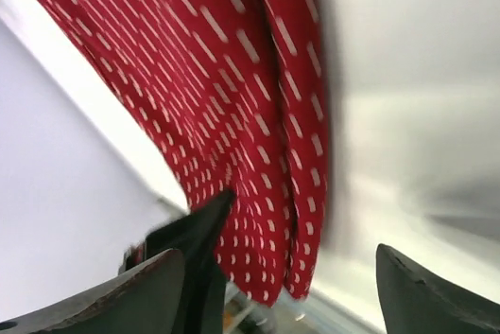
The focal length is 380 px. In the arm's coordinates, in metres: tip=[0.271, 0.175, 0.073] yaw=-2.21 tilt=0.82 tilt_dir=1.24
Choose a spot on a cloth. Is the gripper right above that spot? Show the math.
Cloth: pixel (211, 60)
Spot straight below the gripper: (361, 177)
Offset right in the picture ~ -0.072 m
Offset up in the picture ~ 0.032 m
Picture right, in the arm's axes = (cos(yaw), sin(yaw)) = (cos(-2.21), sin(-2.21)) = (-0.597, -0.803)
Picture up, in the arm's axes = (-sin(yaw), cos(yaw)) = (0.803, -0.597)
Move = offset right * picture right + offset up * picture up = -0.072 * (-0.597, -0.803) + 0.032 * (0.803, -0.597) = (0.069, 0.039) m
Goal = tip + move = (0.271, 0.175) + (0.069, 0.039) = (0.340, 0.214) m
Length of the move = sqrt(0.069**2 + 0.039**2) = 0.079 m
Lined up (within 0.02 m)? 0.079 >= 0.02, so no
